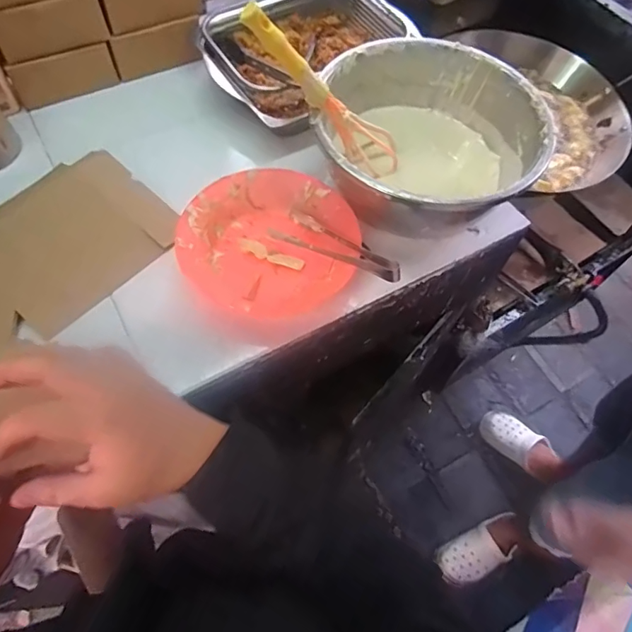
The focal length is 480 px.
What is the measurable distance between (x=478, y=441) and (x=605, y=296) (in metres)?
0.913

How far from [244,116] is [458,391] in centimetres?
110.0

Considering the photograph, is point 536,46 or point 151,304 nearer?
point 151,304

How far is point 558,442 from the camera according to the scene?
1.510 meters

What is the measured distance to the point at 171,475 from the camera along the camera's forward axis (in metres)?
0.302

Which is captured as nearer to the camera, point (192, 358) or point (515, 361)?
point (192, 358)

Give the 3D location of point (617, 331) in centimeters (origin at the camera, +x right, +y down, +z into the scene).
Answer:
(114.5, 5.8, 181.4)

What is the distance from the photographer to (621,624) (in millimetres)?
910

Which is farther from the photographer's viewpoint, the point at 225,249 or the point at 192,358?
the point at 225,249

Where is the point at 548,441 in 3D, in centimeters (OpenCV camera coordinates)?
(72.6, 39.2, 149.3)

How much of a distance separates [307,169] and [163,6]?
0.320 metres

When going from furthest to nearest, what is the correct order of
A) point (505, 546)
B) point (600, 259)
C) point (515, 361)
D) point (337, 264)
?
1. point (515, 361)
2. point (505, 546)
3. point (600, 259)
4. point (337, 264)

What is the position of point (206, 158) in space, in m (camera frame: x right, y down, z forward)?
(-0.178, -0.258, 0.780)

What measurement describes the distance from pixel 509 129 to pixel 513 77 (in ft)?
0.206

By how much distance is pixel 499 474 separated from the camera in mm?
1471

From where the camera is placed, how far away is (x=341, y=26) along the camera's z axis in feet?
2.704

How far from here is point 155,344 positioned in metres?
0.526

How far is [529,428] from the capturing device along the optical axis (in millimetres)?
1518

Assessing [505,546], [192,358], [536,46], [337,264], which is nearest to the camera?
[192,358]

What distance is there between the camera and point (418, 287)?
618 mm

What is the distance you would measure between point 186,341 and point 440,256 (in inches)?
13.24

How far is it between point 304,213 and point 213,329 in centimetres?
20.2

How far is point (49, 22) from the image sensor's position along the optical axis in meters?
0.652
